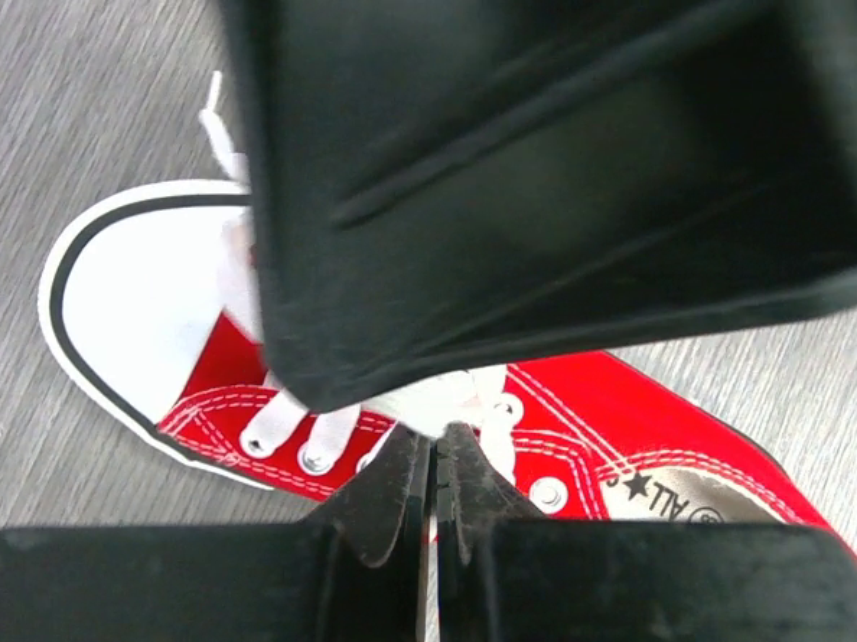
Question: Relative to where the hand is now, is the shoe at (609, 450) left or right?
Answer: right

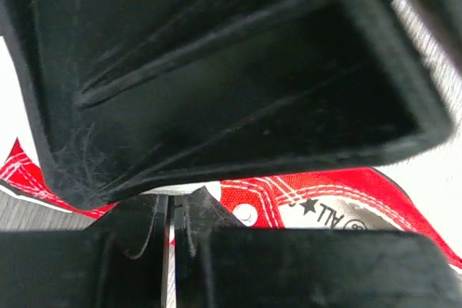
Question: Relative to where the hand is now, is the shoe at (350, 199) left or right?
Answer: right

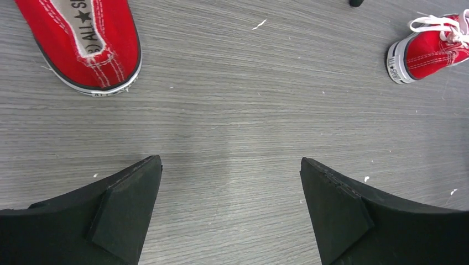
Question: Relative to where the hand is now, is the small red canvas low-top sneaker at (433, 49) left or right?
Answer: right

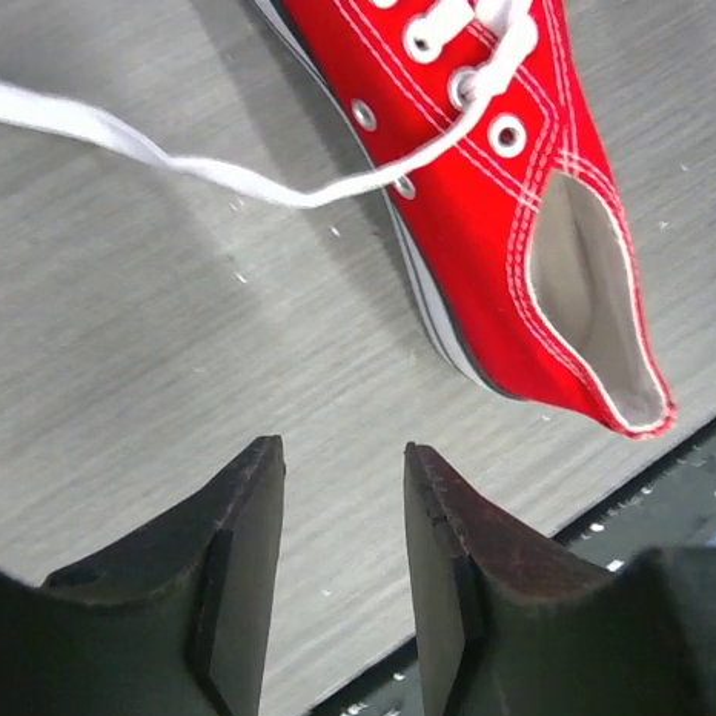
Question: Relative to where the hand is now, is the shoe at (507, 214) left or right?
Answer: right

